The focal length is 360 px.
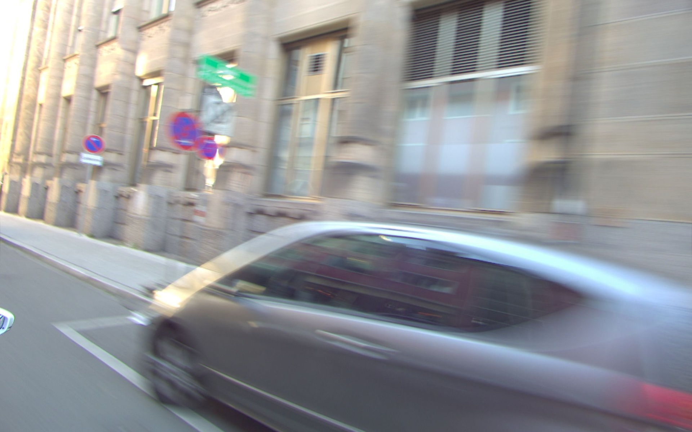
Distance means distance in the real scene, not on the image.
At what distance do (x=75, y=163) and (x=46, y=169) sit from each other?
10.7ft

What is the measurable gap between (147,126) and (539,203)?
13.0m

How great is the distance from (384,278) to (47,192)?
60.7ft

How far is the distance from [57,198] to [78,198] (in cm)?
67

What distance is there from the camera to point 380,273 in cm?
352

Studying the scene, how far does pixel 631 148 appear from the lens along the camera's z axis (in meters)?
4.00

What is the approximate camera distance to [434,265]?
182cm

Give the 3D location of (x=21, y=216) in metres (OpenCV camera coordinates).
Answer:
(-14.41, -0.37, 15.71)

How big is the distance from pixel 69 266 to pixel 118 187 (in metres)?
5.55

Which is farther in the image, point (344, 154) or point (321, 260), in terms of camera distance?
point (344, 154)

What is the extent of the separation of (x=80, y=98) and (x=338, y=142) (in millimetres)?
12437

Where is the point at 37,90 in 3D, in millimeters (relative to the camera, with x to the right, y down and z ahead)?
(-15606, -6535, 17883)

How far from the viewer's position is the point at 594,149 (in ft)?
13.7

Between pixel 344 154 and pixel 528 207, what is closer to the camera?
pixel 528 207

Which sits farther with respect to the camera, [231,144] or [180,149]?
[231,144]

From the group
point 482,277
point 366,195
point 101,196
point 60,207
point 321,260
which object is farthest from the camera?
point 60,207

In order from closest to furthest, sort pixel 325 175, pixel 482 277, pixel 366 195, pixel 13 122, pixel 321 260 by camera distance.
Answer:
pixel 482 277, pixel 321 260, pixel 366 195, pixel 325 175, pixel 13 122

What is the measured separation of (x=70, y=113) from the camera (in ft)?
45.8

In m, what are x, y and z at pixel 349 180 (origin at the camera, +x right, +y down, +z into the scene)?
(0.04, -0.75, 6.10)

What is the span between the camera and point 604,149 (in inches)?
163

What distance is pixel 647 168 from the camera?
3.89m

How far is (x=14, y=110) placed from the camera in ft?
58.4

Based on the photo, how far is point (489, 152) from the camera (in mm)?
5793
